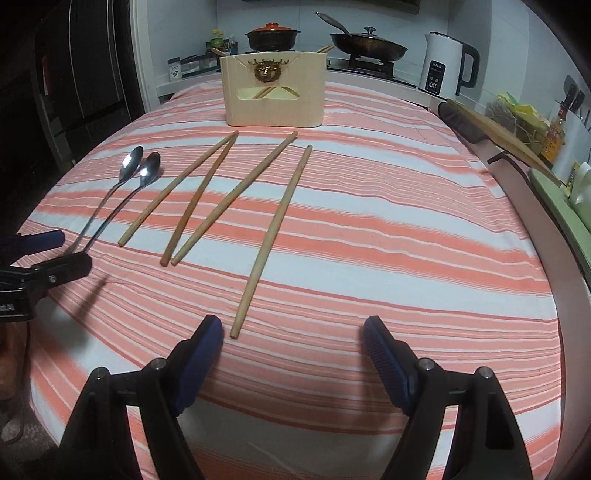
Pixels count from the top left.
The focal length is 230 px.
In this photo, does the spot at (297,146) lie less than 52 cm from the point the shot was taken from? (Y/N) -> Y
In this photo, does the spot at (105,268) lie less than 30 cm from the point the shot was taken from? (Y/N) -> Y
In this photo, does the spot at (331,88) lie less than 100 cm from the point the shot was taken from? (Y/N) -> Y
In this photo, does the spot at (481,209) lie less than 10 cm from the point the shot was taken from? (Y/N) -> N
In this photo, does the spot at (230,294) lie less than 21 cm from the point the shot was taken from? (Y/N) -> Y
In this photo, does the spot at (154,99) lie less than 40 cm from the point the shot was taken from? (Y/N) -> N
